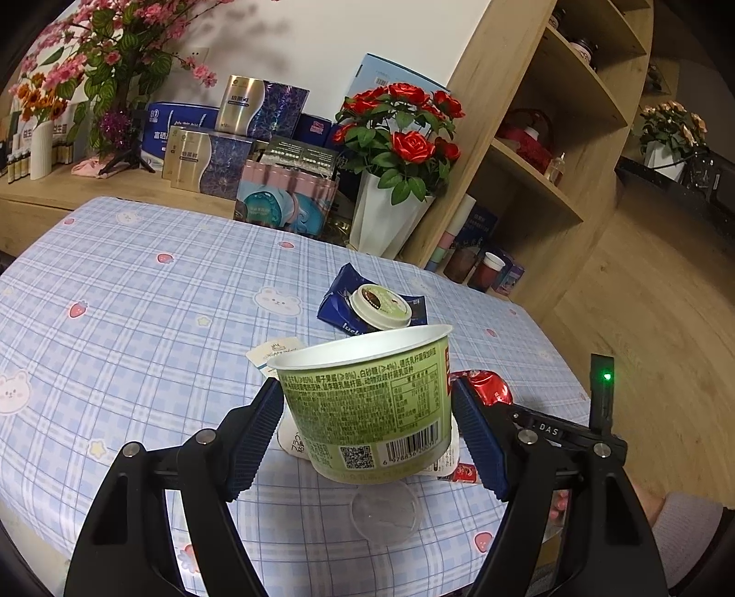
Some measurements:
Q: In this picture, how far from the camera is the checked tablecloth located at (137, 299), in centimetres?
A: Approximately 26.2 centimetres
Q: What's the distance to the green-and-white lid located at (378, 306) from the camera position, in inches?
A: Approximately 14.6 inches
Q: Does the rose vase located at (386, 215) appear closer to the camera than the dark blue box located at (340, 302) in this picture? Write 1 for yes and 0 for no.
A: 0
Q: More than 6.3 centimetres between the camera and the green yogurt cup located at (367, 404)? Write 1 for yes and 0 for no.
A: 1
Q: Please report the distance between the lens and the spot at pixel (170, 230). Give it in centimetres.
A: Approximately 39.5 centimetres
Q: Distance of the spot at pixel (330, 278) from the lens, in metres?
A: Approximately 0.473 metres
